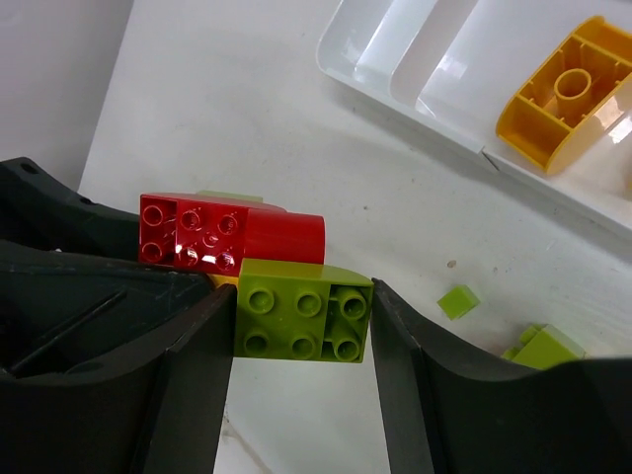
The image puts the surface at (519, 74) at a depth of 8.4 inches.
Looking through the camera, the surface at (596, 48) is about 6.1 inches away.
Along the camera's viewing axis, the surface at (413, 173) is 9.9 inches out.
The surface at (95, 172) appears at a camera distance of 21.0 inches.
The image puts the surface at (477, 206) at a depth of 8.8 inches.
